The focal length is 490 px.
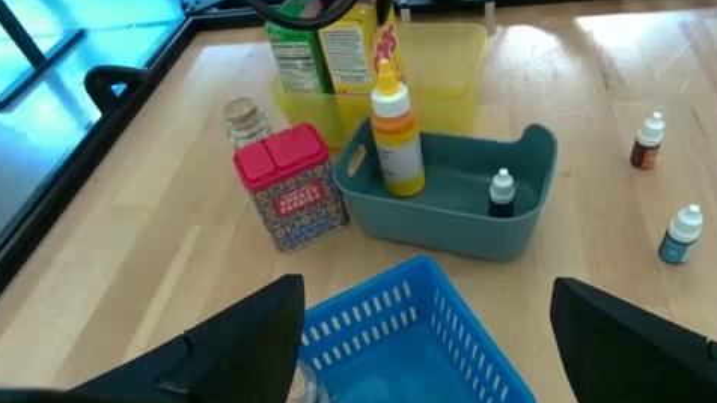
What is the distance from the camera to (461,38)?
499 millimetres

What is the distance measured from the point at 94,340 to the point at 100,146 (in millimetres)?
249

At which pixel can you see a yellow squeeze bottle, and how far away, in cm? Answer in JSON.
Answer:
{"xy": [395, 140], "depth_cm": 37.2}

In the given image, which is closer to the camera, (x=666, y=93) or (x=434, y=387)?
(x=434, y=387)

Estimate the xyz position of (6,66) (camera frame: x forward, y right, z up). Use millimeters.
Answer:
(2770, -1936, 742)

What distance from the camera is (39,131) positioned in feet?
7.521

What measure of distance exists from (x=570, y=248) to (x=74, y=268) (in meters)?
0.410

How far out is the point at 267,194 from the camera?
1.156ft

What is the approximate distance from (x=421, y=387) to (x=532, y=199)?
16.9cm

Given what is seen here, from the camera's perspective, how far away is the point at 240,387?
0.072 metres

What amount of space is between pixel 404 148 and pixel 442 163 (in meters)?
0.056

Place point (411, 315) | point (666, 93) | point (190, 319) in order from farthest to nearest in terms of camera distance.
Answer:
point (666, 93), point (190, 319), point (411, 315)

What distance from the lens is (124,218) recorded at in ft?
1.525

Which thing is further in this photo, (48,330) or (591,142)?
(591,142)

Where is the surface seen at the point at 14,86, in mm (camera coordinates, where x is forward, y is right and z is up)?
(2569, -1760, 589)

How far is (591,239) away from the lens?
1.157 ft

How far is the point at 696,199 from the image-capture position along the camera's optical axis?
0.359 meters

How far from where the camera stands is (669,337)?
7.2 centimetres
